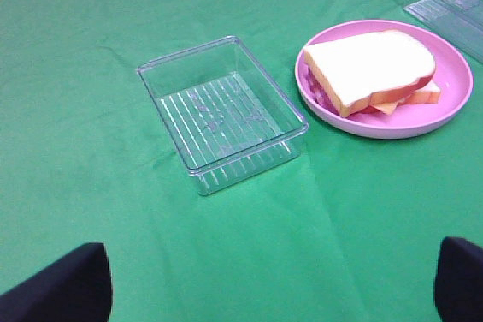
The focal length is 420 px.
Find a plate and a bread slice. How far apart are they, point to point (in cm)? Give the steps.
Plate: at (411, 121), depth ≈ 49.4 cm
Bread slice: at (374, 68), depth ≈ 50.8 cm
Gap in the image plane ≈ 7.6 cm
Depth gap = 50.8 - 49.4 = 1.4 cm
Distance = √(gap in the image plane² + depth gap²) = √(7.6² + 1.4²) = 7.7 cm
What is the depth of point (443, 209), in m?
0.42
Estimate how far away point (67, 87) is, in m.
0.56
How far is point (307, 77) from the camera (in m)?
0.53
